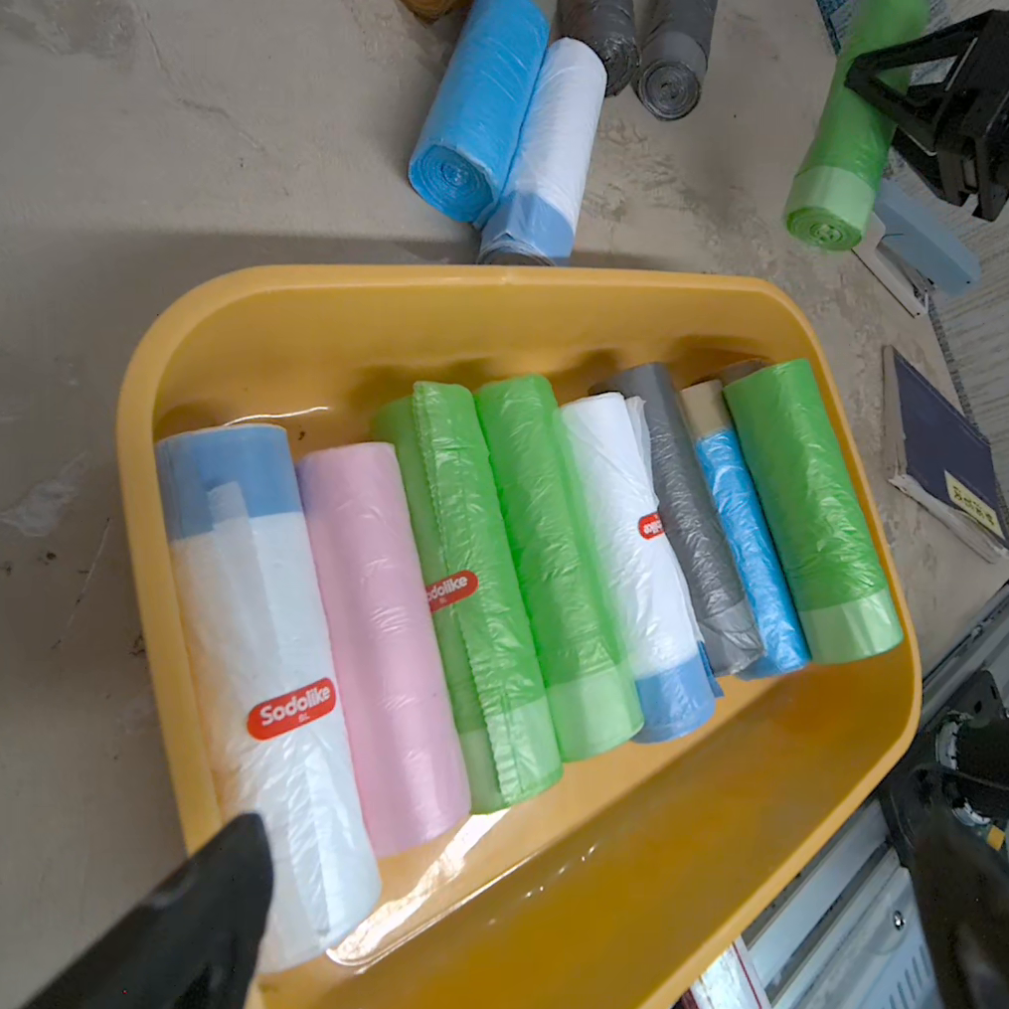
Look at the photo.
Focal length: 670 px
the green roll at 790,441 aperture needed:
1.8 inches
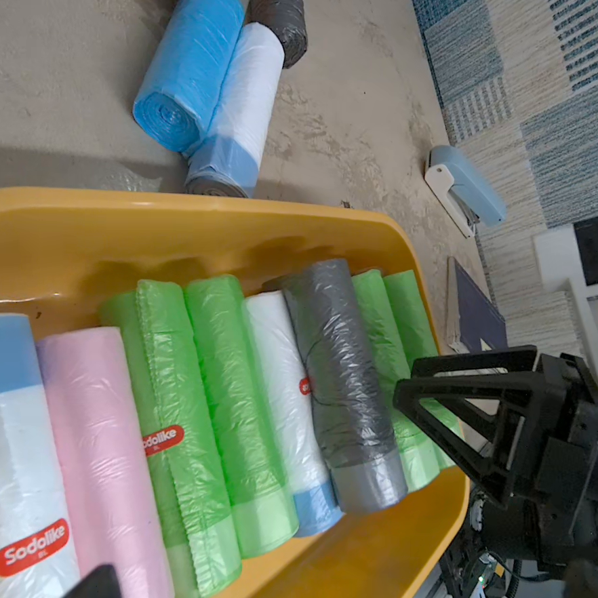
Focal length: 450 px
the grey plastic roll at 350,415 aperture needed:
1.7 inches
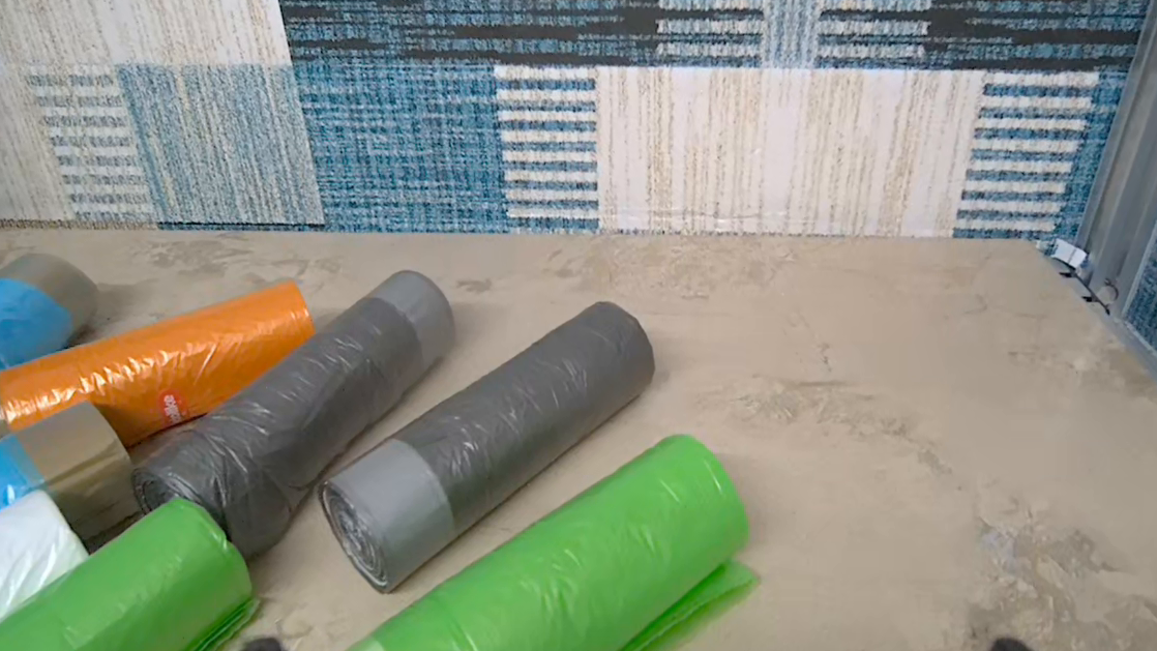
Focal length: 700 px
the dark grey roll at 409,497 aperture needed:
1.7 inches
